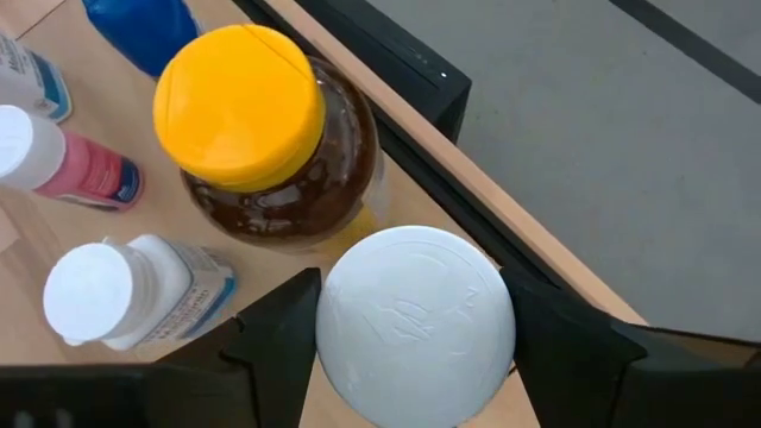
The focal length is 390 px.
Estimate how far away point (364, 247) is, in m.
0.10
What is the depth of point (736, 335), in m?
0.98
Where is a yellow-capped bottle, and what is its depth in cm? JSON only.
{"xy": [265, 124], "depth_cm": 10.6}
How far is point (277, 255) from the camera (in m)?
0.24
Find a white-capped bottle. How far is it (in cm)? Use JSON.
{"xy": [136, 293], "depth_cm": 15.5}
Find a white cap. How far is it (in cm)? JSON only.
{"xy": [32, 140], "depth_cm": 18.1}
